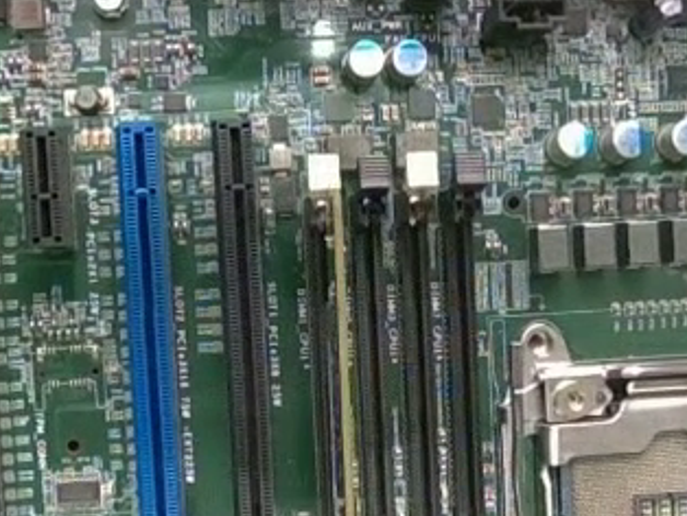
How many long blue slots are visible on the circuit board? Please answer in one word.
One
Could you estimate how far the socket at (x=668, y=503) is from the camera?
20.2 cm
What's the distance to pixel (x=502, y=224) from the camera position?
20.1 cm
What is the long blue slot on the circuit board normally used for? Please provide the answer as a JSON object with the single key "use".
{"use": "connecting an expansion card to the circuit board"}
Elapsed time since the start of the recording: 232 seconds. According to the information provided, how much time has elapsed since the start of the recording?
232 seconds
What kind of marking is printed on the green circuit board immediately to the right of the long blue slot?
White lettering is printed along the board beside the blue slot.
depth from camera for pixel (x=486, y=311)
20.0 cm
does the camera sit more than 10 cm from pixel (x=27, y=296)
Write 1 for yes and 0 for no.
1
